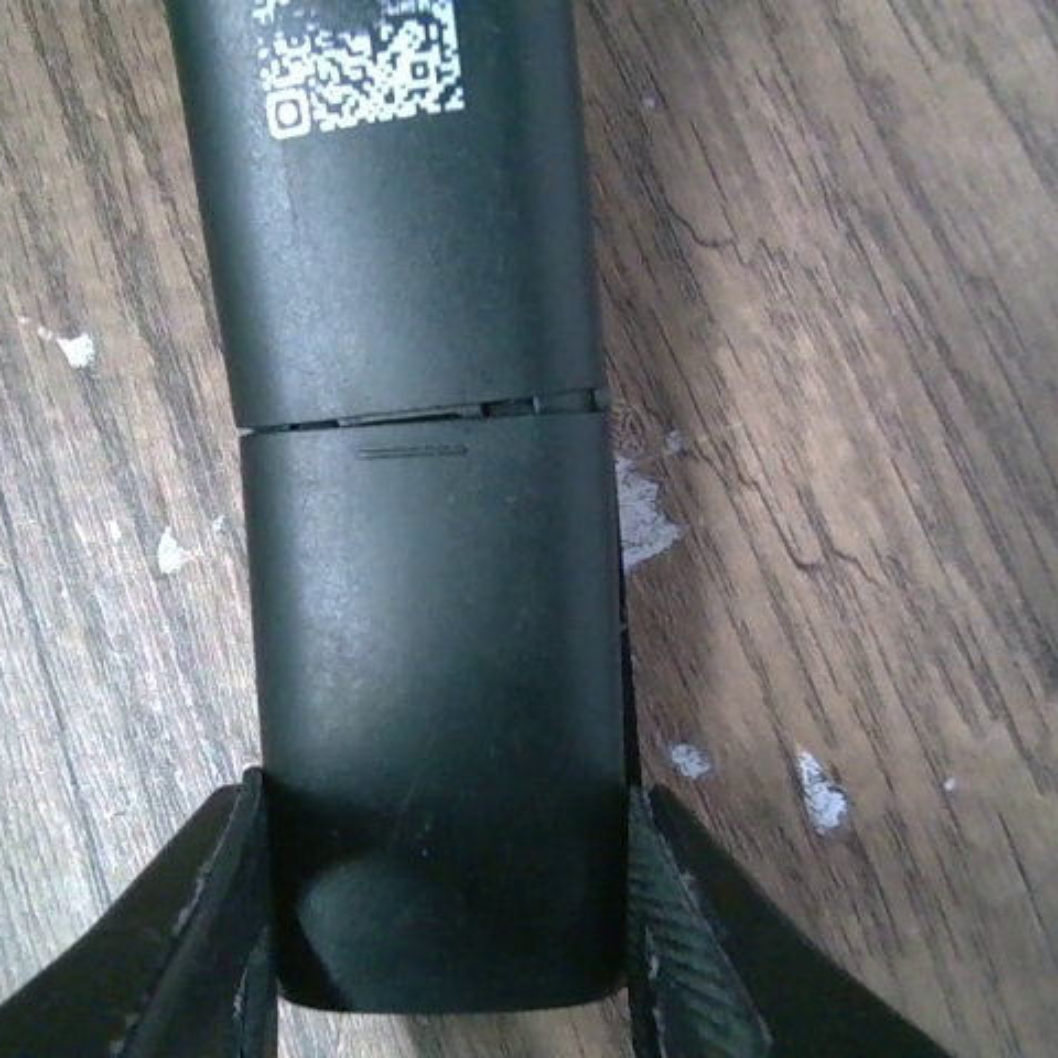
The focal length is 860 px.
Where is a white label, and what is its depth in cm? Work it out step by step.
Pixel: (333, 78)
Opposite edges: (261, 70), (456, 52)
Size in the image = √((456 − 261)² + (70 − 52)²) = 196 px
Real size ≈ 1.8 cm
Depth = focal length × real size / size in the image = 860 × 1.8 / 196 = 7.9 cm
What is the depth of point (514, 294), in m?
0.082
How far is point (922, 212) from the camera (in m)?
0.114
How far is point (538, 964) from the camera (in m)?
0.086
